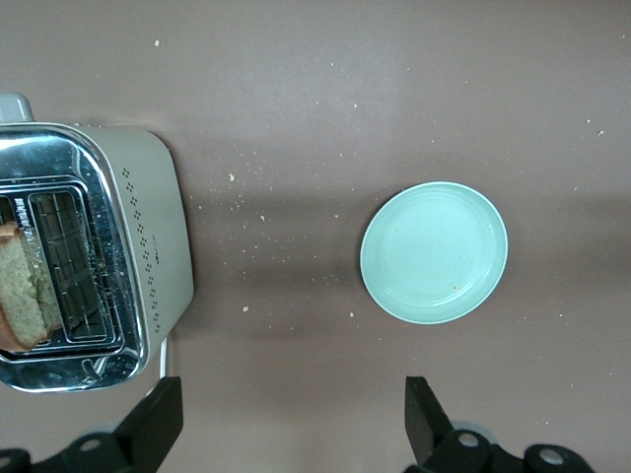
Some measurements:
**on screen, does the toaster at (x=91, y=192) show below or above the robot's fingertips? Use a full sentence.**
The toaster at (x=91, y=192) appears above the robot's fingertips in the image.

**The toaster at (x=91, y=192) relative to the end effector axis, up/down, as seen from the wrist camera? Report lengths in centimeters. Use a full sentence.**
The vertical component of the toaster's offset from the gripper axis, in the wrist image, is 9 cm up.

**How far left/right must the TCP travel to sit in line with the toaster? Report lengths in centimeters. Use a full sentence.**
Taken left-right from the claw, the toaster is located 18 cm left.

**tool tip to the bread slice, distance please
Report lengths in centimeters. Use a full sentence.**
The bread slice sits 29 cm from the gripper's fingertips.

